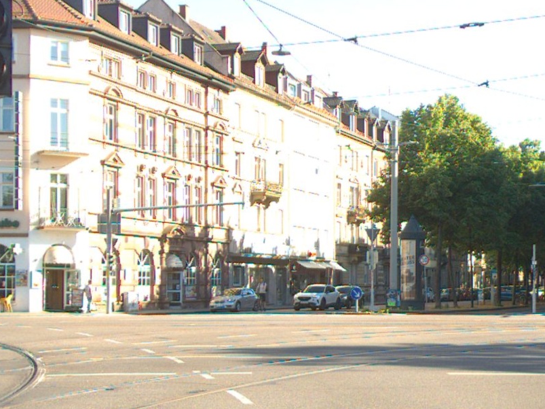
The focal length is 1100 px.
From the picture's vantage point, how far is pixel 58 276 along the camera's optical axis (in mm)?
66453

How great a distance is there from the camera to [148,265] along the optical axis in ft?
224

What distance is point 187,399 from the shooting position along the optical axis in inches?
511

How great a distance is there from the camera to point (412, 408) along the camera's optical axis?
12113mm

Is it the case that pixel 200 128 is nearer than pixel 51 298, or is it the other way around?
pixel 51 298

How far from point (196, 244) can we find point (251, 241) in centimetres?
863

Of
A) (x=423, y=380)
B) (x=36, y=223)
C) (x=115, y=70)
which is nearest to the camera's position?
(x=423, y=380)

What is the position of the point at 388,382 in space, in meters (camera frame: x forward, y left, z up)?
(15.03, -1.60, -2.34)

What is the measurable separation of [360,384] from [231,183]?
63.4m

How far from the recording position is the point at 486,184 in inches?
2728

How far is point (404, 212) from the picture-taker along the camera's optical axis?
228ft

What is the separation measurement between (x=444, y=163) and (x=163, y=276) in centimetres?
1858

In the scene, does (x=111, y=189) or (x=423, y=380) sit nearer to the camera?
(x=423, y=380)

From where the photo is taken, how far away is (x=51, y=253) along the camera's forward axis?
5899 centimetres

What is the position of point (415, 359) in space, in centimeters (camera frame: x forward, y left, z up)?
(1876, -246, -255)

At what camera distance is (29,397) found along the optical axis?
13288 mm

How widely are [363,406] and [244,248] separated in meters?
67.2

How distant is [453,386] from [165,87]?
186 feet

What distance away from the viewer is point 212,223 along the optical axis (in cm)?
7488

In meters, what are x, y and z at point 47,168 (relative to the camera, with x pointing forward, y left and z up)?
(59.31, 11.69, 1.72)

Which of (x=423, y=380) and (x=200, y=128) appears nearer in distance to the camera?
(x=423, y=380)

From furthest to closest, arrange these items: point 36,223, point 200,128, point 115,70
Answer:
point 200,128 → point 115,70 → point 36,223

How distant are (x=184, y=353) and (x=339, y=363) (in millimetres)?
3649
